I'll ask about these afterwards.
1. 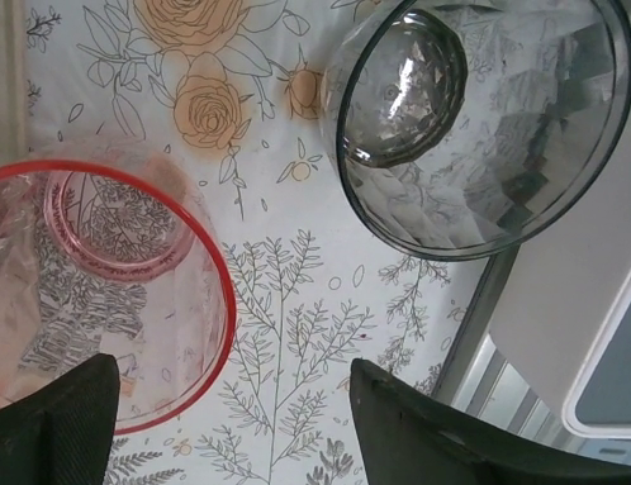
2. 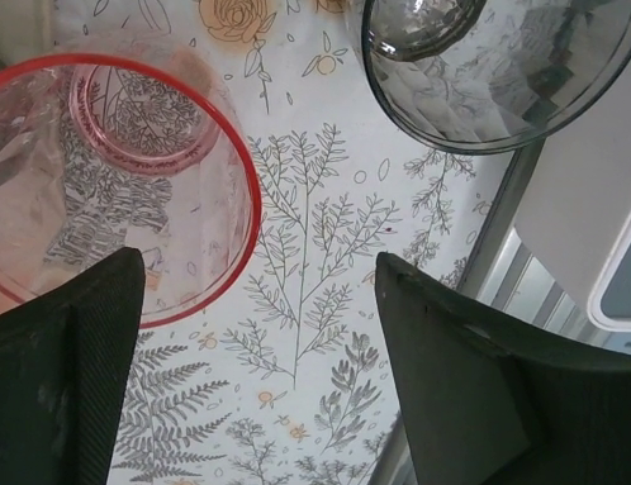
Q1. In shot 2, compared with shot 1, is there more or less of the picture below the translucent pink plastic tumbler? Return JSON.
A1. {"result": "more"}

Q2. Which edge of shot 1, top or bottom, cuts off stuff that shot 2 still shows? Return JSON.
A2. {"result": "bottom"}

